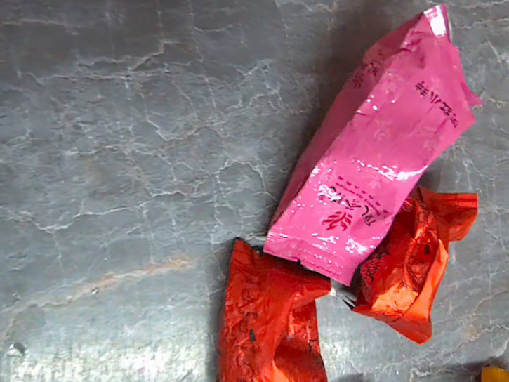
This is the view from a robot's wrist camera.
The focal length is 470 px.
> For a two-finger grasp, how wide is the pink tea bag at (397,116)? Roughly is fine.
about 5 cm
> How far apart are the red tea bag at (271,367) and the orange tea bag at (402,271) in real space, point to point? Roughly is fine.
about 8 cm
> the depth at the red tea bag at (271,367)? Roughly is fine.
about 21 cm
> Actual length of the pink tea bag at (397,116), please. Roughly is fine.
about 12 cm
